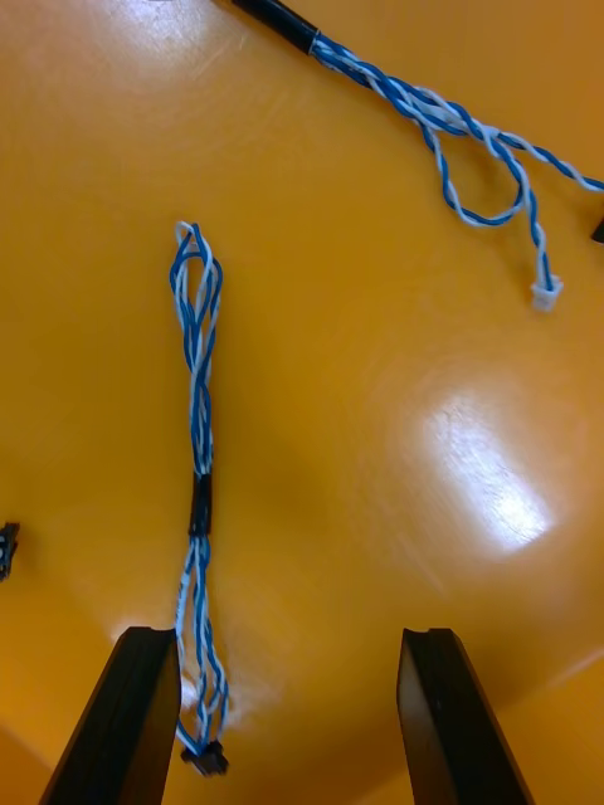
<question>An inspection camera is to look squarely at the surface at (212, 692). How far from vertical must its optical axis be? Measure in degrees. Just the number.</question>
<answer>5</answer>
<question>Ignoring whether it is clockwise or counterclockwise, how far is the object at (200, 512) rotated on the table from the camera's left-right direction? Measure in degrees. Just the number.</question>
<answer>87</answer>
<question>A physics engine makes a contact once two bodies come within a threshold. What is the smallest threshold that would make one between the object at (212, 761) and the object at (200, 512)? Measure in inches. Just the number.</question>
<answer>2.5</answer>
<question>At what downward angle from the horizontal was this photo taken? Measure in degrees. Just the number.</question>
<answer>74</answer>
